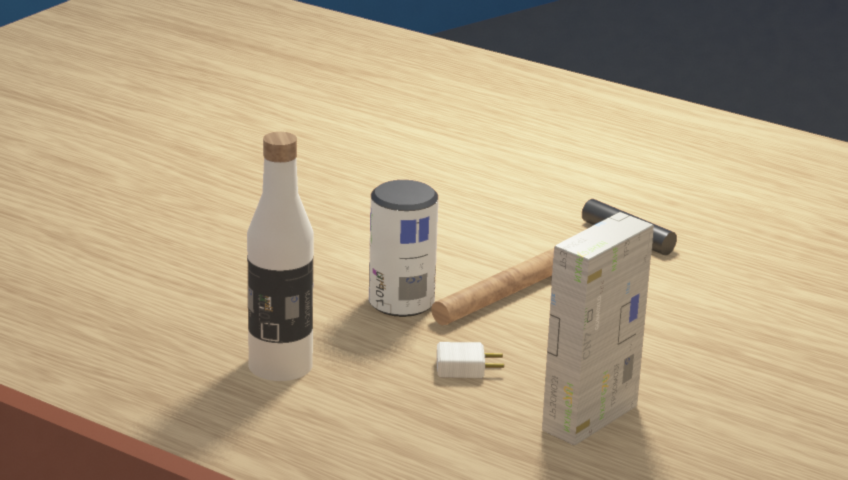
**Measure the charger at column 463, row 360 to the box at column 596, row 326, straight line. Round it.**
Roughly 0.2 metres.

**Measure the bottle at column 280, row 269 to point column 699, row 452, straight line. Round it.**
Roughly 0.4 metres.

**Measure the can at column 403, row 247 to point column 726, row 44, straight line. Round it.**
Roughly 3.3 metres.

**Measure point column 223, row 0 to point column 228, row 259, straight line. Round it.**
Roughly 0.8 metres.

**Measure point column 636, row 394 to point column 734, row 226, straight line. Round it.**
Roughly 0.4 metres.

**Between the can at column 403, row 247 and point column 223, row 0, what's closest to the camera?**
It looks like the can at column 403, row 247 is nearer.

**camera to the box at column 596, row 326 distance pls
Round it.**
Roughly 1.7 metres.

